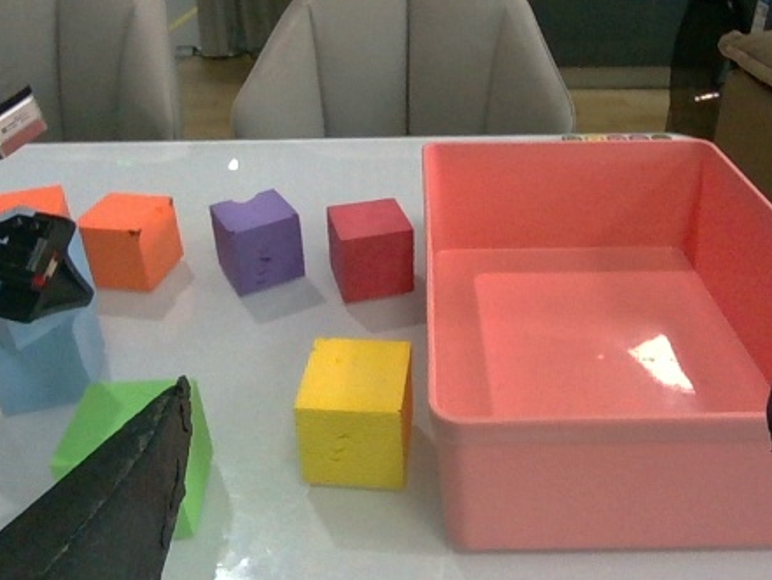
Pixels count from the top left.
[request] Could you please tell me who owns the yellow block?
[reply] I'm sorry, but I can't tell who owns it from the photo.
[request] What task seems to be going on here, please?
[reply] Possibly putting blocks into a bin
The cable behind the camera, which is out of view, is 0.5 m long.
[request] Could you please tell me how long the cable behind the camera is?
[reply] It is 0.5 m long.
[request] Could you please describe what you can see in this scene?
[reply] Several colored blocks, including orange, purple, red, yellow, green and blue ones, sit on a shiny white table beside an empty pink bin. Dark gripper parts reach in from the left side. Light grey chairs stand behind the table.
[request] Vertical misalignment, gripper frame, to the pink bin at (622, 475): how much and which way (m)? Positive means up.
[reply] -0.194
